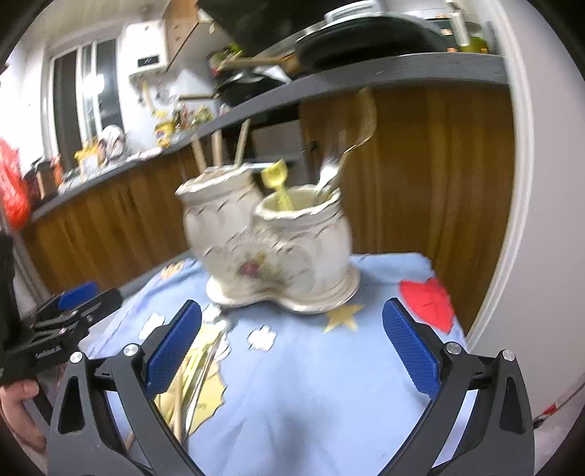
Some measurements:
lens-to-holder @ (278, 238) distance = 18.9 centimeters
lens-to-yellow spoon @ (278, 183) distance = 22.8 centimeters
lens-to-loose utensils @ (194, 370) distance = 17.8 centimeters
